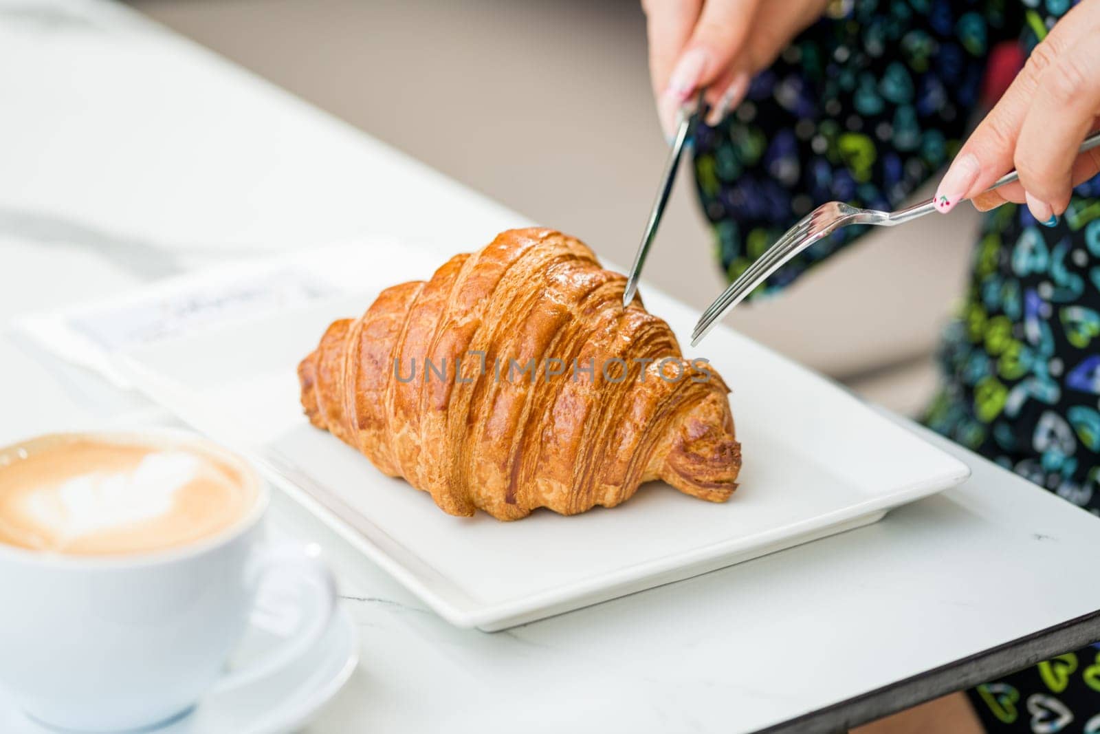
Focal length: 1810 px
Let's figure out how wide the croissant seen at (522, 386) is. 8.7 cm.
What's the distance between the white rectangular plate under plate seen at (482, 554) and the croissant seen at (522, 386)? 5.2 cm.
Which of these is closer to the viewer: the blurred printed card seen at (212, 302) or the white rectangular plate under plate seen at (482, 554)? The white rectangular plate under plate.
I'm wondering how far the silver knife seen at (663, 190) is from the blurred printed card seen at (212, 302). 17.8 cm.
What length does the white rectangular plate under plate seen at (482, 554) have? 28.0 cm.
